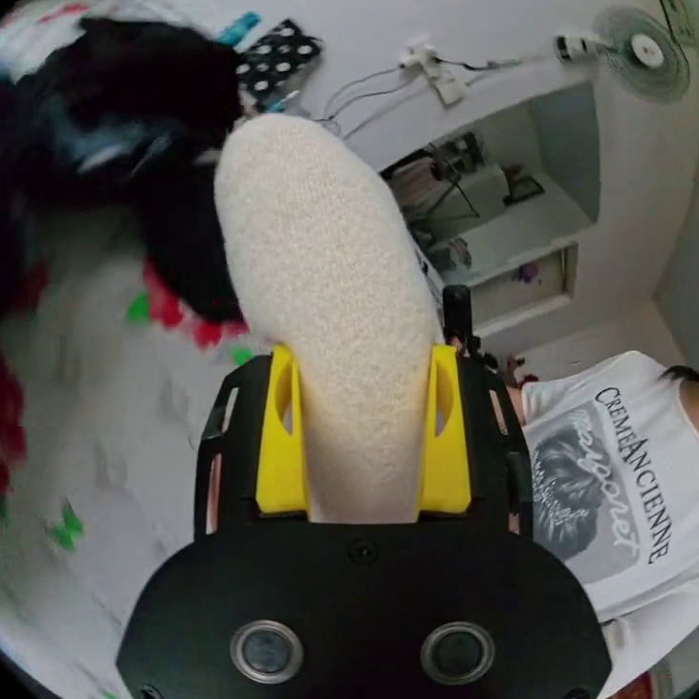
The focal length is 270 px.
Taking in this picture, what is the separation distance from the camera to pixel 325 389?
0.330ft

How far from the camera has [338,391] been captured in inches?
3.94

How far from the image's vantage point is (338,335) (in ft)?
0.324

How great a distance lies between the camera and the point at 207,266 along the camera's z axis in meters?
0.275

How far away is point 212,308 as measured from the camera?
0.928 feet

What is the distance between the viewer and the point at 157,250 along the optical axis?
244mm

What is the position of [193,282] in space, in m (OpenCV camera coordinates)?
(-0.175, -0.073, 0.267)

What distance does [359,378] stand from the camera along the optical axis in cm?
9.9

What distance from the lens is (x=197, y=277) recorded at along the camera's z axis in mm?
269

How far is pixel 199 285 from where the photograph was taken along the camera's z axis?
0.889 ft

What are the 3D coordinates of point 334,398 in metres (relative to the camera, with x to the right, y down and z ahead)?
(-0.006, 0.018, 0.100)
